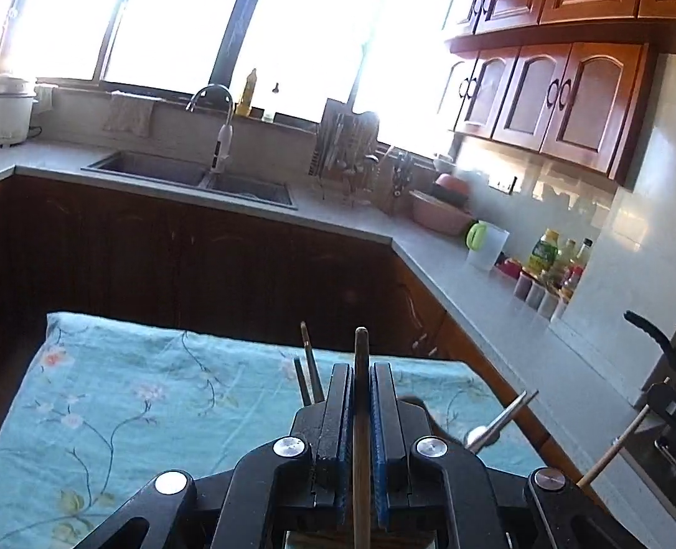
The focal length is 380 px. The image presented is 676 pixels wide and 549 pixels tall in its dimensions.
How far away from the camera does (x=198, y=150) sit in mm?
1566

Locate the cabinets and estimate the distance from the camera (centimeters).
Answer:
(188, 259), 124.2 centimeters

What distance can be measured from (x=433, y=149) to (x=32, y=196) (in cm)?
192.2

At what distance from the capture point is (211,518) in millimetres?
64

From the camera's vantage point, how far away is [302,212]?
1.313 m

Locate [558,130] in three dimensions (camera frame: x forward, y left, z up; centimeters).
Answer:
(96.9, -66.2, 44.2)

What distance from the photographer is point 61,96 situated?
51.61 inches

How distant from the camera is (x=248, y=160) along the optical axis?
162.0cm

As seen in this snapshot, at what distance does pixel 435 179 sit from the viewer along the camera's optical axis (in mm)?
1778

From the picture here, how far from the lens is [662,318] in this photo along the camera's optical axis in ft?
2.087

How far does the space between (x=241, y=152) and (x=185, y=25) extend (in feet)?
2.516

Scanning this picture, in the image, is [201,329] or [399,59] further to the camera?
[399,59]

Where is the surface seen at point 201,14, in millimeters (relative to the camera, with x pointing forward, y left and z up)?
(1482, 682, 1268)

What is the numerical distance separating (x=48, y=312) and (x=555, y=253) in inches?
74.93

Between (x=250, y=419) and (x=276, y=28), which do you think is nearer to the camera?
(x=250, y=419)

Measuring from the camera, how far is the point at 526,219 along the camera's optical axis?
1441 millimetres

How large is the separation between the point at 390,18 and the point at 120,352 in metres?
1.956

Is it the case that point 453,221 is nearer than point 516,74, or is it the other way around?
point 516,74
